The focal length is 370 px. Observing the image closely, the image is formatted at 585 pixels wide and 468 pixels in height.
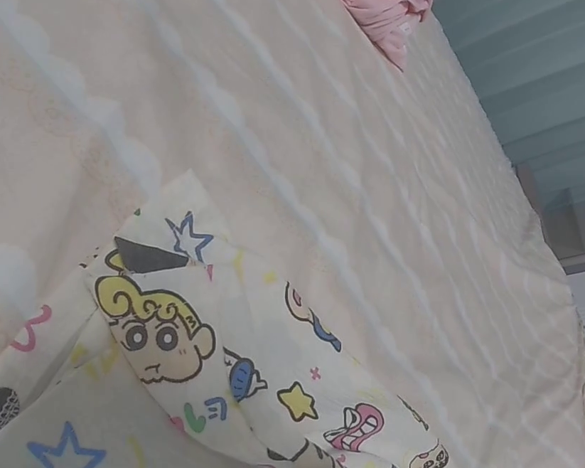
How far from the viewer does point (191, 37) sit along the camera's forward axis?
0.745 feet

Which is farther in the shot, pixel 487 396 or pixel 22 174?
pixel 487 396

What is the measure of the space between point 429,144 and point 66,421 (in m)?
0.524

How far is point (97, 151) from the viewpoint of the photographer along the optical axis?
0.515 feet

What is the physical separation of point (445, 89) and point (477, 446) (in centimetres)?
67.2

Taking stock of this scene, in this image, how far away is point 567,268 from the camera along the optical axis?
4.189ft

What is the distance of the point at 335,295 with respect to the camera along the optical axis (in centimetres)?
24.1

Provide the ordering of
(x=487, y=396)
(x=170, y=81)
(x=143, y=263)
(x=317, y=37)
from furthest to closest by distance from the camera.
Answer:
(x=487, y=396) > (x=317, y=37) > (x=170, y=81) > (x=143, y=263)

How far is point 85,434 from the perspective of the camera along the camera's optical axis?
102 millimetres

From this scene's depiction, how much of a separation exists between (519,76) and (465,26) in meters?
0.265

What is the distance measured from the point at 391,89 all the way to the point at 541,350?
0.587 m

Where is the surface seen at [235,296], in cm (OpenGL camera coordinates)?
(-2.6, -2.8, -16.8)

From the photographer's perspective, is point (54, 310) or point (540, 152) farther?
point (540, 152)

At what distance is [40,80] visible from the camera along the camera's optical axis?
14.7 centimetres

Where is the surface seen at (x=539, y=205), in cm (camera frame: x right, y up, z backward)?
(104.4, 16.8, -142.1)

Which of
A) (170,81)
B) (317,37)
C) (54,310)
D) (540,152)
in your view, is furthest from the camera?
(540,152)

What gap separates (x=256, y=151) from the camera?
0.764 feet

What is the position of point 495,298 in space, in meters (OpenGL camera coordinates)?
(0.332, -0.092, -0.548)

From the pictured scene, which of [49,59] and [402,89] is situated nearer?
[49,59]

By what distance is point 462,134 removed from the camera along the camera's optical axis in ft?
2.330

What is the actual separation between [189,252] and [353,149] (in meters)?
0.204

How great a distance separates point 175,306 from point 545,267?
95.1 cm

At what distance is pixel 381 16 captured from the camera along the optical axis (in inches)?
17.62
